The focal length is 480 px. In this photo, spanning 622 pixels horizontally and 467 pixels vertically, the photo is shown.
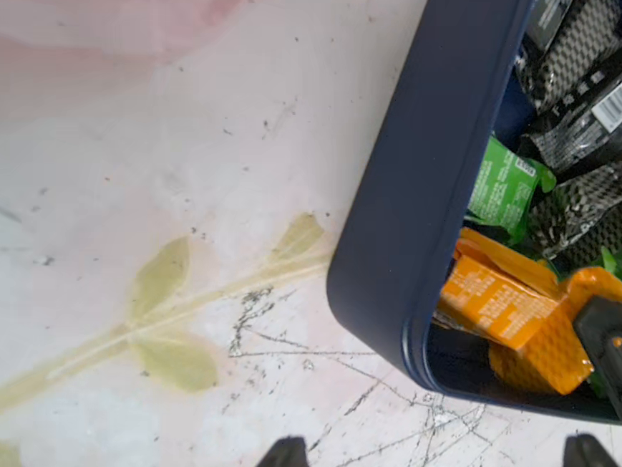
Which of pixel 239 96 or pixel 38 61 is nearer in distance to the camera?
pixel 38 61

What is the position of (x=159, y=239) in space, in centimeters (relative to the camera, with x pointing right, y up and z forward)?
(-4.4, -0.1, 16.7)

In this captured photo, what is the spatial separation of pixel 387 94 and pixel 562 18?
0.280 ft

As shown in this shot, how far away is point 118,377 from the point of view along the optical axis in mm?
170

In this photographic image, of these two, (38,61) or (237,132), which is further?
(237,132)

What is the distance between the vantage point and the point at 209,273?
0.175 metres

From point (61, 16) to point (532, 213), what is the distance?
181 mm

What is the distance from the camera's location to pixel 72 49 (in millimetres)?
149

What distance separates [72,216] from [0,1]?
5.4 centimetres

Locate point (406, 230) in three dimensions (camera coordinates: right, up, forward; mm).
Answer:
(32, 1, 156)

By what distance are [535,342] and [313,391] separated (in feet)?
0.289

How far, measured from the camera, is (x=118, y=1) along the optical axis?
0.493ft

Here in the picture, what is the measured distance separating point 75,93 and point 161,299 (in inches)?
2.41

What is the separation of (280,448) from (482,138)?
0.311 ft

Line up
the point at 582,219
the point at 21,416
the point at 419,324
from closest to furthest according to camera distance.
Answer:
the point at 419,324 → the point at 21,416 → the point at 582,219

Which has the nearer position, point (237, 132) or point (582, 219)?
point (237, 132)

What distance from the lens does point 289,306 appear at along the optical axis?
0.188m

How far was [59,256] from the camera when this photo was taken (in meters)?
0.158

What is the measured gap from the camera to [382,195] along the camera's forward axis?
174 mm

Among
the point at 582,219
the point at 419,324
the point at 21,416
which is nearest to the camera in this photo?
the point at 419,324

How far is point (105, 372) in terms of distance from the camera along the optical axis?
0.553 ft

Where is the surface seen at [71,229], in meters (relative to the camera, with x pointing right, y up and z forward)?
(-0.064, 0.002, 0.157)

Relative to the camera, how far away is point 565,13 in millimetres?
191
